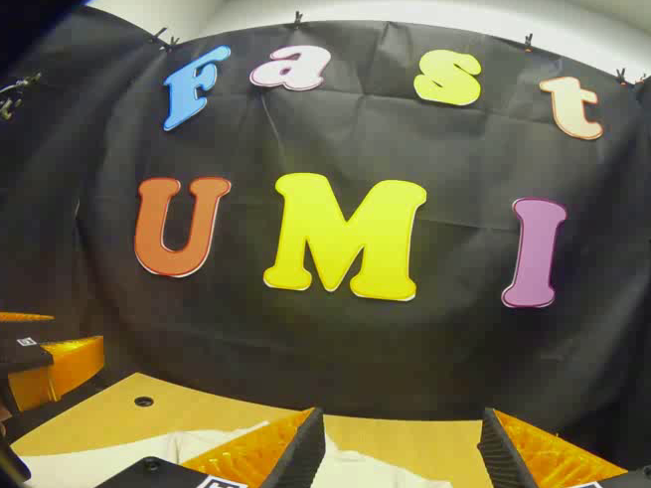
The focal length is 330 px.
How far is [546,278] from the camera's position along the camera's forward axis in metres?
0.65

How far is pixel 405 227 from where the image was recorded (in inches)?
28.33

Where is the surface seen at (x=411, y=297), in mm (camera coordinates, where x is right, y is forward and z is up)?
(200, 711, -141)

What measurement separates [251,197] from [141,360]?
0.68 metres

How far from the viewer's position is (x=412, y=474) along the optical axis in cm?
44.8

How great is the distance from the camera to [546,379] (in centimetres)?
63.5

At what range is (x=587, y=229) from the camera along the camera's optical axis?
0.64m

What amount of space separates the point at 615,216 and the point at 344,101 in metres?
0.85

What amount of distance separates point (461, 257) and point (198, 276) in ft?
2.23

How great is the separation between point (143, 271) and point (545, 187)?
45.79 inches

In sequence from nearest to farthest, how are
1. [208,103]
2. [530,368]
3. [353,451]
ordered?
[353,451] < [530,368] < [208,103]

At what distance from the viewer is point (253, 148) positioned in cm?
81.6

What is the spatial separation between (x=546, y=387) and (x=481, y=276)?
0.42m

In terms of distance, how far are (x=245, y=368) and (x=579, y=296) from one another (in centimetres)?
93.2

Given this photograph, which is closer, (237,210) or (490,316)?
(490,316)

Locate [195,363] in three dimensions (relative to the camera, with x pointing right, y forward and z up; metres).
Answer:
(-0.399, 0.813, -0.364)

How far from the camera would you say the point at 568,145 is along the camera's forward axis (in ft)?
2.22

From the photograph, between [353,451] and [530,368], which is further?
[530,368]

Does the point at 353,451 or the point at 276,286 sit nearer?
the point at 353,451

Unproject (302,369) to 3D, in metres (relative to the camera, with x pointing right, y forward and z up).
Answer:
(-0.072, 0.761, -0.357)

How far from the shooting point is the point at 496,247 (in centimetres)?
68.1

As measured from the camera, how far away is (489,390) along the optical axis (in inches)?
26.42

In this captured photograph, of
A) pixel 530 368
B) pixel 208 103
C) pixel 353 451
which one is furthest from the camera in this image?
pixel 208 103
